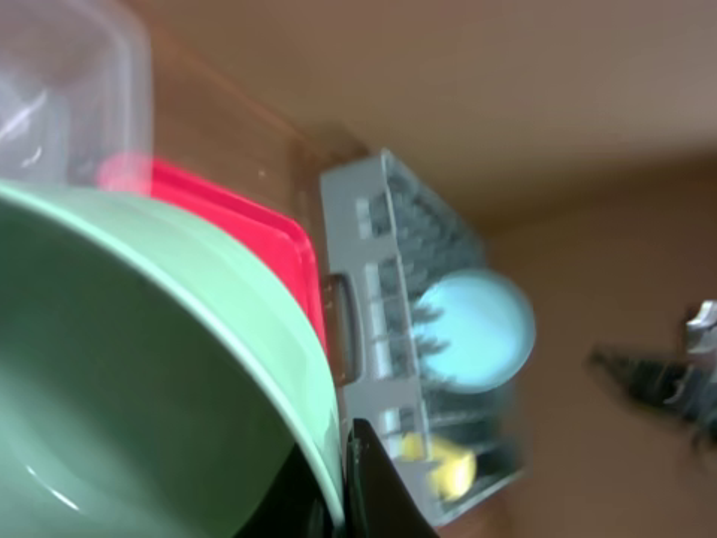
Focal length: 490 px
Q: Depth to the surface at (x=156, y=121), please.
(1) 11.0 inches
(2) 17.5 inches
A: (2)
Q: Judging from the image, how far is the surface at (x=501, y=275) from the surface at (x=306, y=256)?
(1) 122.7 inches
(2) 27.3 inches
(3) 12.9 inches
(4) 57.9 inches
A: (2)
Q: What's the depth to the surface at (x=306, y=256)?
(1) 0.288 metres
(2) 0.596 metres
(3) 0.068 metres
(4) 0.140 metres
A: (2)
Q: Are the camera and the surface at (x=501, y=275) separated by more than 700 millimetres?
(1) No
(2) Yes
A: (2)
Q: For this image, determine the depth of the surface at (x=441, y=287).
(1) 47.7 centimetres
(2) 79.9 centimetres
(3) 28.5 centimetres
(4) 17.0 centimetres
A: (2)
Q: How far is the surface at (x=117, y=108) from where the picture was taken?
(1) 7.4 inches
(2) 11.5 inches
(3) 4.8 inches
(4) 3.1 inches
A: (2)
